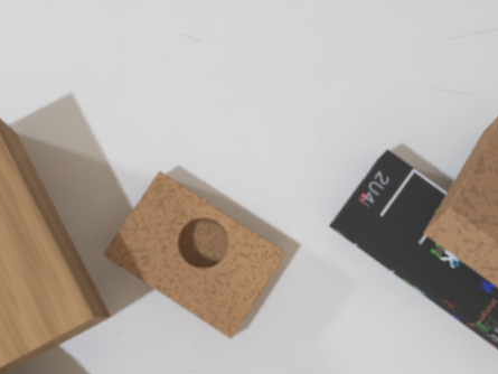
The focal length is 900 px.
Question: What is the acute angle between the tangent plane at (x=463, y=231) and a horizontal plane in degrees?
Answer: 60 deg

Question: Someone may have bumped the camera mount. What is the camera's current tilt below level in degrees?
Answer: 82 deg

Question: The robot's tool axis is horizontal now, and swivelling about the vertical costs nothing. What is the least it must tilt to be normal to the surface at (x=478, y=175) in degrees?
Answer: 59 deg

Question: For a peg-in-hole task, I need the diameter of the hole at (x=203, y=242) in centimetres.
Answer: 2.3 cm

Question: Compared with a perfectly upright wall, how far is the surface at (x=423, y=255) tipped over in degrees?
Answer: 90 deg

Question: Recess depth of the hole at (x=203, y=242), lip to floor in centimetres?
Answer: 1.5 cm

